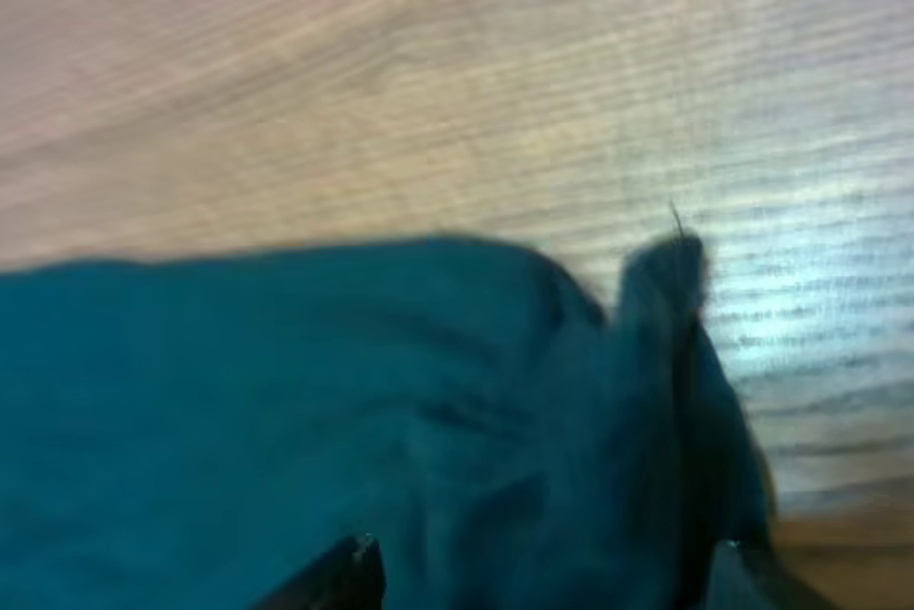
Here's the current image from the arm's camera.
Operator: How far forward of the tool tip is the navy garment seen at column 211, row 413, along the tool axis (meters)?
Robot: Approximately 0.072 m.
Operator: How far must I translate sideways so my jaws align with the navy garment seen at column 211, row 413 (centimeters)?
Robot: About 9.1 cm left.
